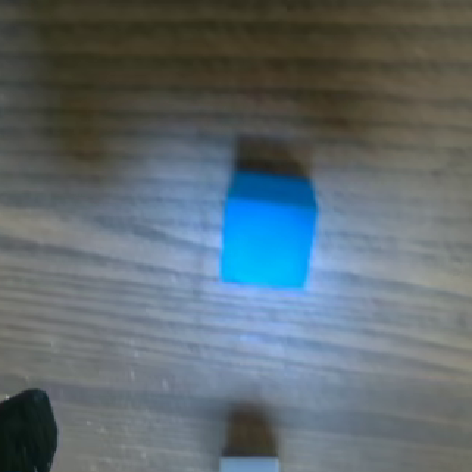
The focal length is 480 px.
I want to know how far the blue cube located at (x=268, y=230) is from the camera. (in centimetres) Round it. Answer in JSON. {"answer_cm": 14}
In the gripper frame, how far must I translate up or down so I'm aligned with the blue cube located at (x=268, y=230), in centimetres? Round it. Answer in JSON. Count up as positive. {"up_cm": 2}
